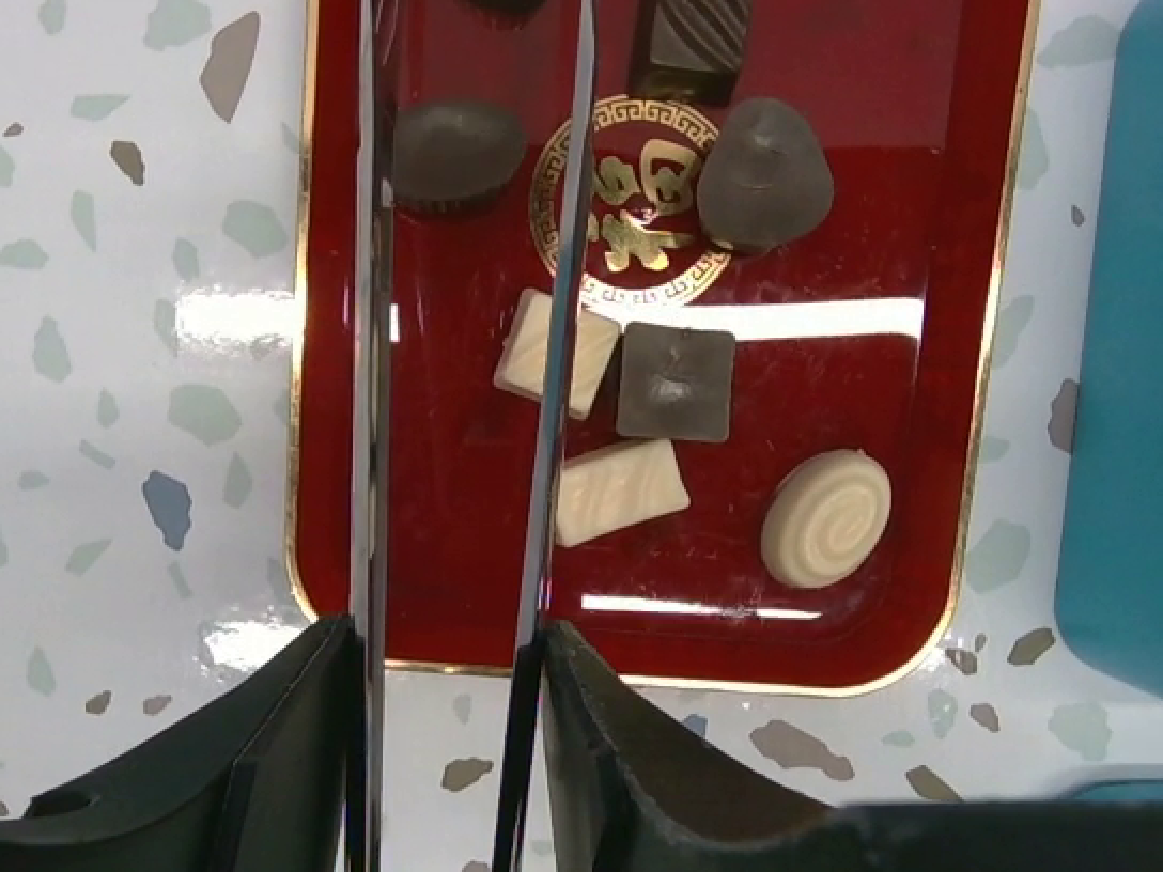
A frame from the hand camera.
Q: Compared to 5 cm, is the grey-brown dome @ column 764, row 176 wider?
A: No.
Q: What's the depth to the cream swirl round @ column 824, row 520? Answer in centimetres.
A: It's 20.8 cm away.
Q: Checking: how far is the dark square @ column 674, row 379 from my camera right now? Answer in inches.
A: It's 7.9 in away.
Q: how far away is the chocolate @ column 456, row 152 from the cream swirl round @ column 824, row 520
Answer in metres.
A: It comes to 0.126 m.
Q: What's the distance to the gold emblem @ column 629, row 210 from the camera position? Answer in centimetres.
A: 21.3 cm.
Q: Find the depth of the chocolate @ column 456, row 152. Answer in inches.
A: The chocolate @ column 456, row 152 sits about 7.6 in away.
